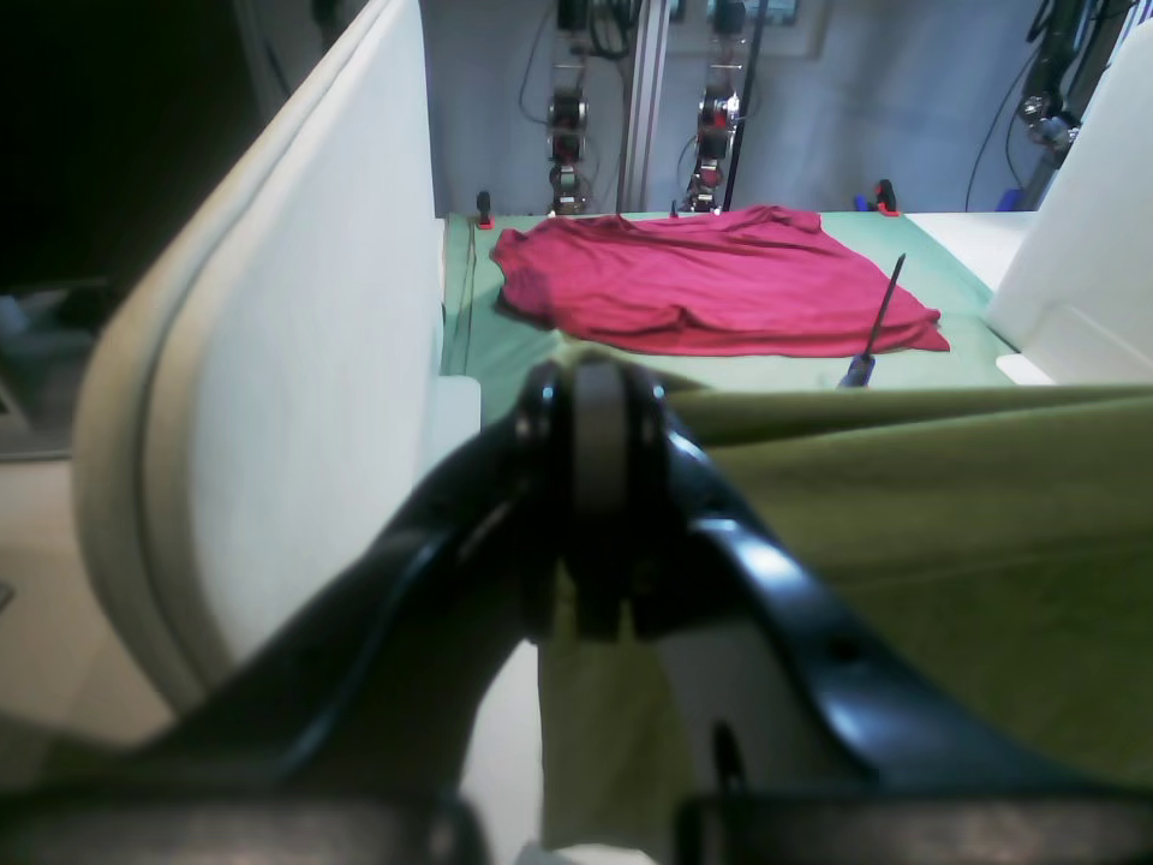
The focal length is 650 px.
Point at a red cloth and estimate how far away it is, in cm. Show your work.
Location: (734, 284)
Endpoints: (505, 278), (886, 282)
Span in pixels = sqrt((886 - 505)**2 + (282 - 278)**2) = 381 px
Physical span ~ 62.1 cm
Distance from the camera = focal length * physical span / span in pixels = 650 * 62.1 / 381 = 105.9 cm
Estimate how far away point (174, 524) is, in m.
0.164
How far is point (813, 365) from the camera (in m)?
0.916
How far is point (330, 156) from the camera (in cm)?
29.5
